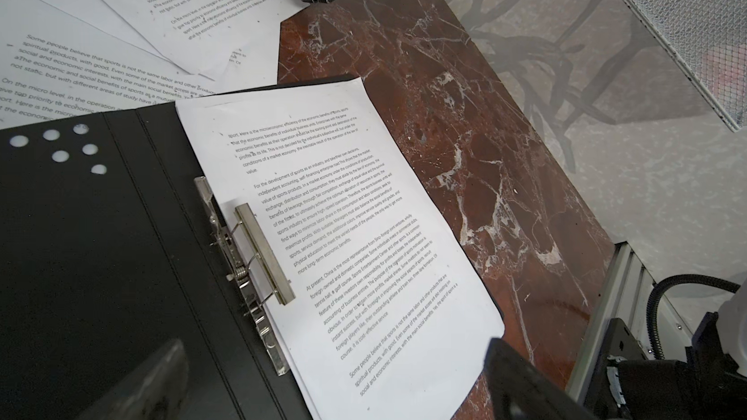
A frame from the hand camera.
Along the gripper's forward direction, how far do the fingertips have left to the files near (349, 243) (millimetres)? Leave out the unit.
150

Along the gripper's forward direction, how far do the fingertips have left to the folder (millimetres)? Leave out the unit.
75

To grab the folder, do I steer left or right?
left

The files, left or right of the fingertips, and how much (millimetres)? Leave out the unit. Positive means right.
15

